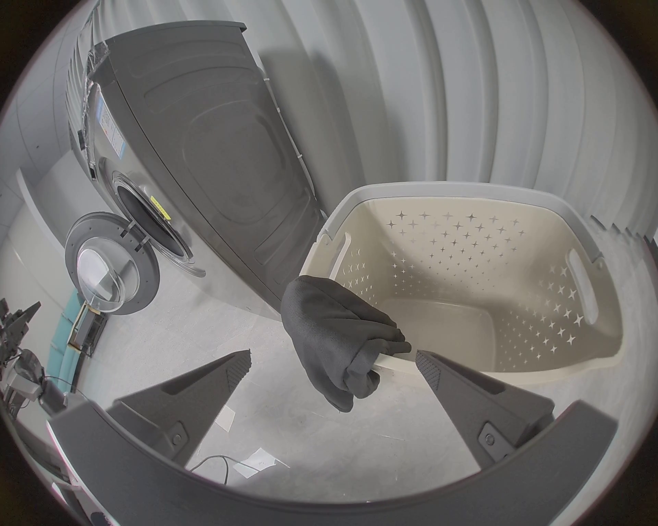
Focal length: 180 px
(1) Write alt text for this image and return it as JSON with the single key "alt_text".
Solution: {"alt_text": "Wrist camera view of a robot gripper near a cream laundry basket with a dark cloth over its edge, beside a grey front-loading machine with its round door open."}
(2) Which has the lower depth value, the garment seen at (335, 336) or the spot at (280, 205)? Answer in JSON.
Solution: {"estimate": "garment seen at (335, 336)"}
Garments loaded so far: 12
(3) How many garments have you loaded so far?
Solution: I have loaded 12 garments so far.
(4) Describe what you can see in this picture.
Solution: A dark cloth hangs over the rim of a cream laundry basket in front of my open gripper, with a grey front-loading washer or dryer standing to the left with its door open.
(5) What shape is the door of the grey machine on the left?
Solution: Round
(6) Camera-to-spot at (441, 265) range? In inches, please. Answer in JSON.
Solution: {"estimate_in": 13.3}
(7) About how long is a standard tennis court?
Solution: About 24 metres (78 feet)
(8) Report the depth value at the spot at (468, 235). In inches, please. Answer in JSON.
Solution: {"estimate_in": 10.4}
